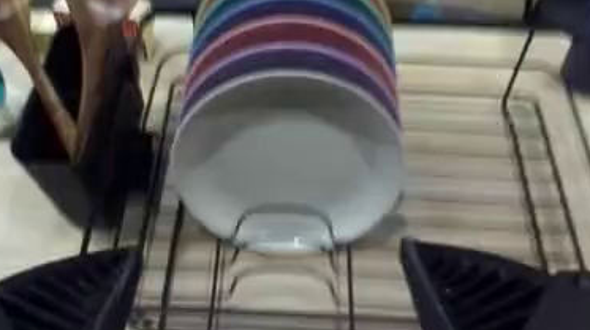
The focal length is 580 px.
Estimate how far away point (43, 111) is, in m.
0.44
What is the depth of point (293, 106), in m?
0.42
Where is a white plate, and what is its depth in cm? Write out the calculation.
Pixel: (285, 172)
Edges: (169, 169), (401, 152)
Size in the image = √((401 − 169)² + (169 − 152)²) = 233 px
Physical size ≈ 17.4 cm
Distance from the camera = focal length × physical size ÷ size in the image = 580 × 17.4 ÷ 233 = 43.3 cm
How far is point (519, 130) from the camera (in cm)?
57.5
